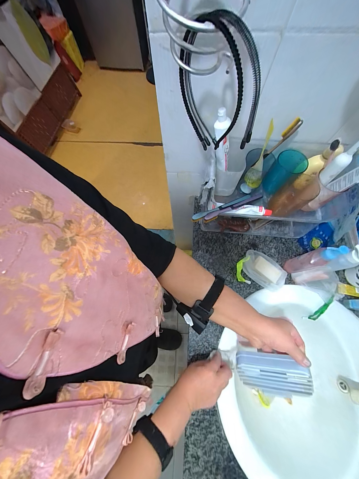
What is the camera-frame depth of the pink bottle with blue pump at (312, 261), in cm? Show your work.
Edge pixels: (283, 267), (349, 249)
True size parallel to the image plane ≈ 17.6 cm
Apparent size = √((349 - 283)² + (267 - 249)²) = 68 px
Focal length ≈ 170 px
Depth = focal length × true size / apparent size = 170 × 17.6 / 68 = 44.0 cm
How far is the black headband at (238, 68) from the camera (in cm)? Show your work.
Edge pixels: (204, 14), (216, 149)
True size parallel to the image plane ≈ 18.2 cm
Apparent size = √((216 - 204)² + (149 - 14)²) = 136 px
Depth = focal length × true size / apparent size = 170 × 18.2 / 136 = 22.8 cm
